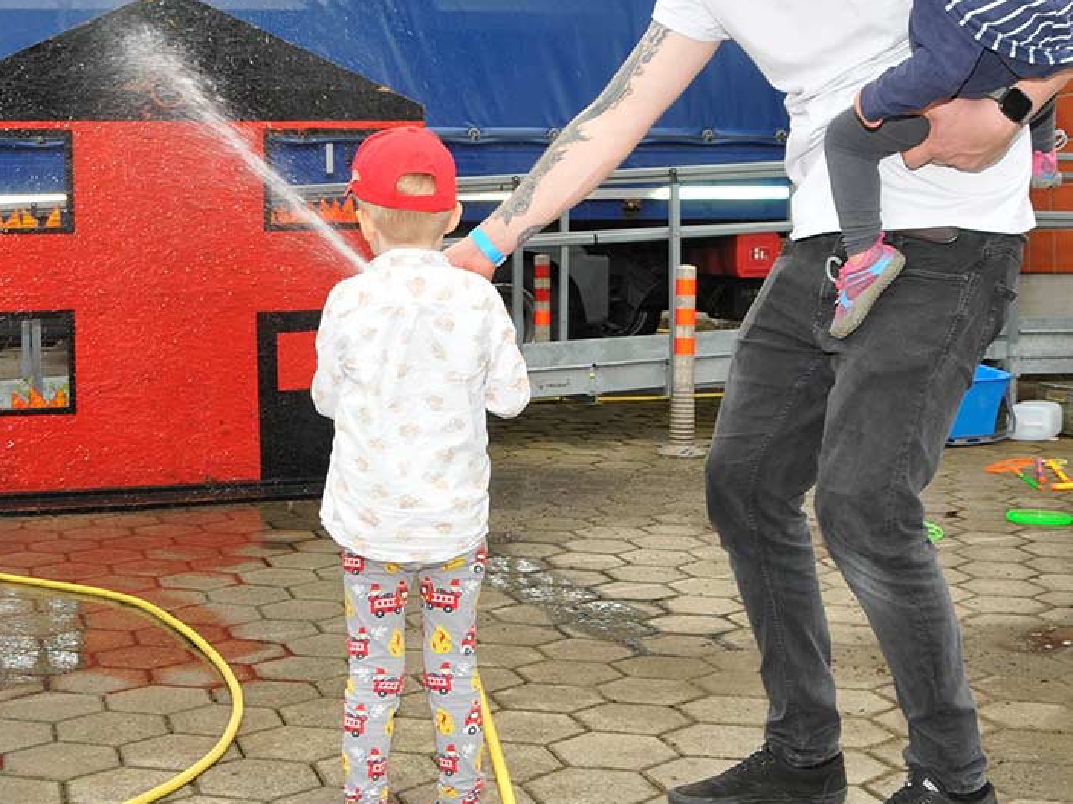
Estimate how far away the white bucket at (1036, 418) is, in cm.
844.5
